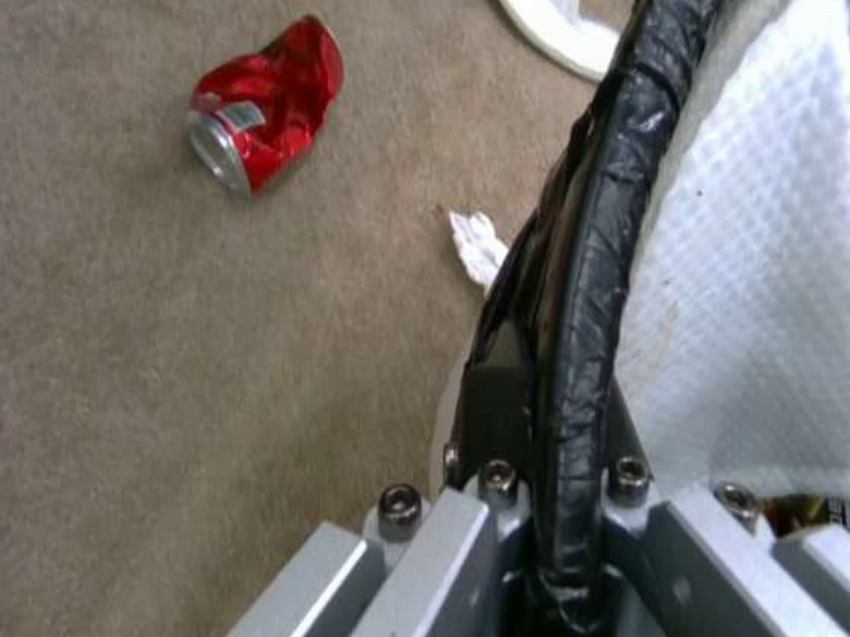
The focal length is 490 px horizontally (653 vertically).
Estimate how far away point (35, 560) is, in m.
0.269
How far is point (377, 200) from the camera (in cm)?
45.1
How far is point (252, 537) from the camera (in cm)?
32.9
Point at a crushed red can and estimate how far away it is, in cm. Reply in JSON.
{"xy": [263, 105], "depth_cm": 36.0}
